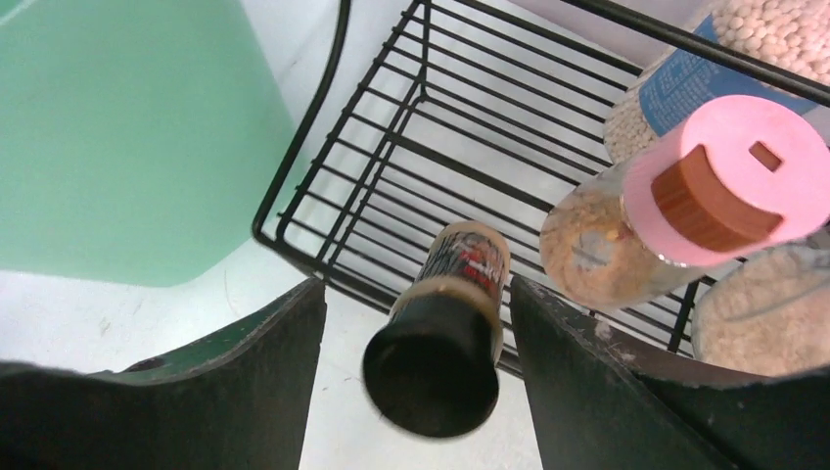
Query: If I stand where the camera is, which way do I move my hand to go from the pink-lidded jar to the black cap @ (444, 334), right or left?
Result: left
Query: Of the pink-lidded jar or the black cap @ (444, 334), which one would someone be wrong to call the one on the left in this photo?
Result: the pink-lidded jar
Query: Sweeping your gaze down the frame from its upper edge, which would you notice first, the black cap @ (444, 334) or the pink-lidded jar?
Result: the pink-lidded jar
